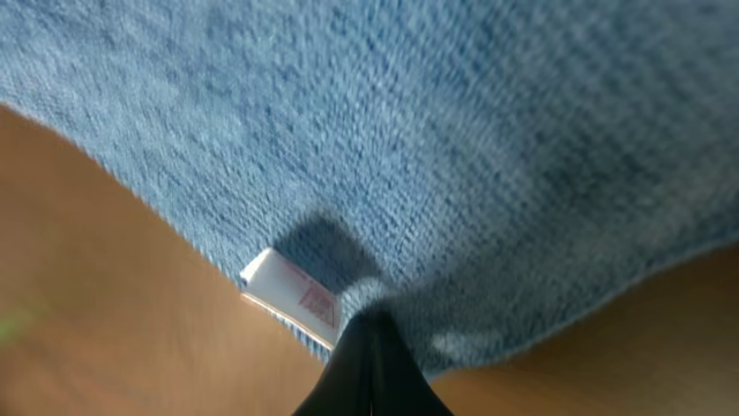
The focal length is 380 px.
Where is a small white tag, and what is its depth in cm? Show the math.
Pixel: (283, 289)
Edges: (282, 316), (310, 277)
Size in pixels = √((310 - 282)² + (316 - 277)²) = 48 px
Real size ≈ 1.2 cm
Depth = focal length × real size / size in pixels = 380 × 1.2 / 48 = 9.5 cm
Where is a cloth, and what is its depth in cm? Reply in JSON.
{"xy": [470, 150], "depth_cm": 7.1}
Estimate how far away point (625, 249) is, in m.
0.069
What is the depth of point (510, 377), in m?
0.089
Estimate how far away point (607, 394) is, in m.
0.081
